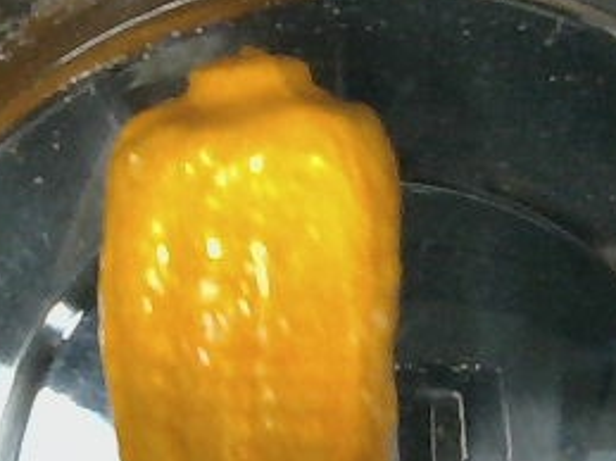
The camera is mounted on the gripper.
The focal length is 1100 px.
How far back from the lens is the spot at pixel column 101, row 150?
about 18.5 centimetres
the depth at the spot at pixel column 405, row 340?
about 21.2 centimetres
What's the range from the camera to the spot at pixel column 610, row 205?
about 20.4 centimetres
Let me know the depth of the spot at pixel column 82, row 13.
about 15.6 centimetres
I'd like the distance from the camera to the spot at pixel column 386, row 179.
about 17.1 centimetres
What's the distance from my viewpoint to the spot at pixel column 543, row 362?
about 21.3 centimetres
